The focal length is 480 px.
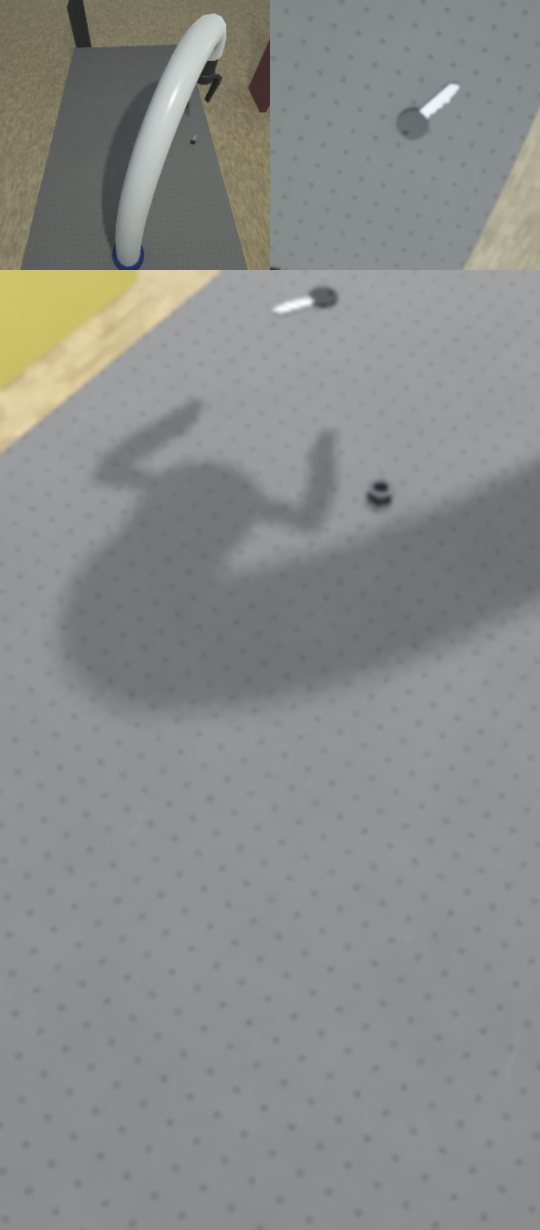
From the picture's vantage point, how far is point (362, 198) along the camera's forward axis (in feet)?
1.111

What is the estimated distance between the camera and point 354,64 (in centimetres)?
30.3

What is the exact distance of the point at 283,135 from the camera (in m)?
0.318

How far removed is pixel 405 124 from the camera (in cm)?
31.6

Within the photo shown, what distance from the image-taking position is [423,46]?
30.0 centimetres
